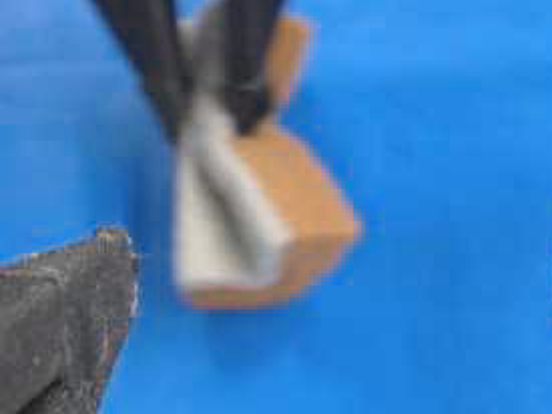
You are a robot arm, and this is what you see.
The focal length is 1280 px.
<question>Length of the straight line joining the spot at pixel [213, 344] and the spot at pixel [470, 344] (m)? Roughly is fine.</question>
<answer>0.08 m</answer>
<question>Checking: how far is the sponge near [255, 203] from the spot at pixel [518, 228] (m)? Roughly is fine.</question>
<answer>0.10 m</answer>
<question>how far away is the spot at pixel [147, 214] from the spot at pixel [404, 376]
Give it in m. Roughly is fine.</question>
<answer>0.10 m</answer>
